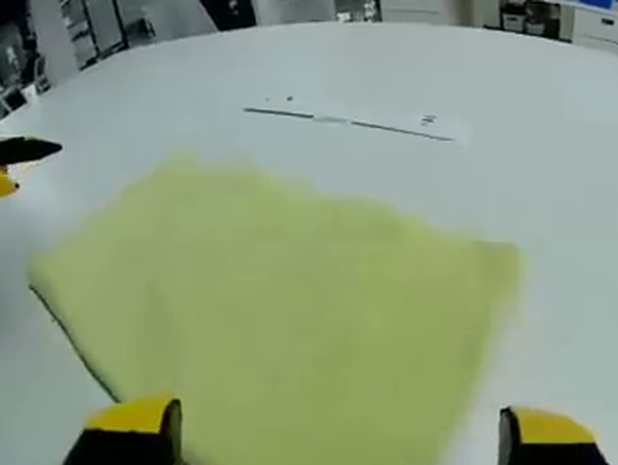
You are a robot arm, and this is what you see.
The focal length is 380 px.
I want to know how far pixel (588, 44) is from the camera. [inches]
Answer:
approx. 56.2 inches
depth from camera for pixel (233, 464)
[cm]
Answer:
approx. 15.4 centimetres
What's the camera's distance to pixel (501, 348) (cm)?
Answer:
approx. 17.8 centimetres
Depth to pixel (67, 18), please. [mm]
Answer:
approx. 4408 millimetres
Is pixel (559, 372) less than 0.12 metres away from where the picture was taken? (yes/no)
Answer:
no
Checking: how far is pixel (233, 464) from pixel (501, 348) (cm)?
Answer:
approx. 15.0 centimetres
